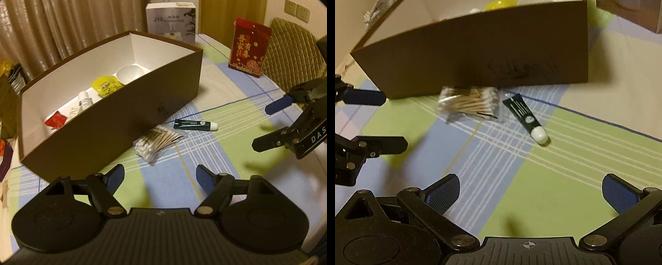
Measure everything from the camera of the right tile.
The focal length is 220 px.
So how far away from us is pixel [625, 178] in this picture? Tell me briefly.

The distance from the camera to pixel [625, 178] is 19.3 centimetres.

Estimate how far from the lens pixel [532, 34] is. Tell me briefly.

Seen from the camera, pixel [532, 34] lies at a depth of 22.0 centimetres.

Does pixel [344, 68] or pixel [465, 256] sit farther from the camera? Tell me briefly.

Ranking pixel [344, 68] and pixel [465, 256] by depth, the farther comes out as pixel [344, 68].

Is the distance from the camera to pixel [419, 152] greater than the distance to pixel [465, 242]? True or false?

true

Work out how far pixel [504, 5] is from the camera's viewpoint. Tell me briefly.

From the lens, pixel [504, 5] is about 37.4 centimetres away.

